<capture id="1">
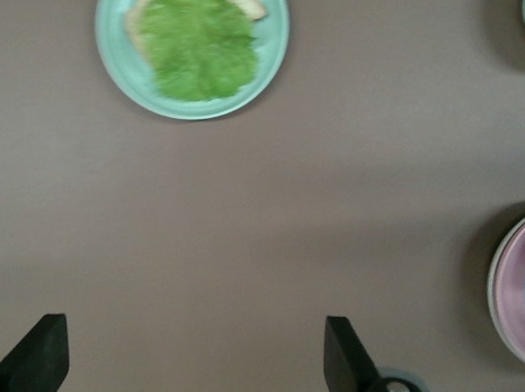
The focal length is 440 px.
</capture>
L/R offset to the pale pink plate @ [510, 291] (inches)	12.1 to the right
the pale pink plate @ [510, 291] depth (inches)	17.7
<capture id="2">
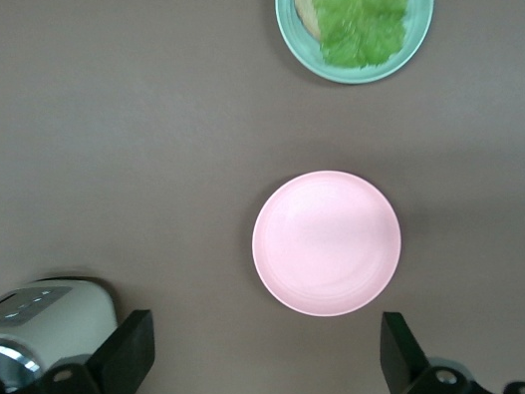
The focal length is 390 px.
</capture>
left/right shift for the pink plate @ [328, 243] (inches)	2.4 to the right
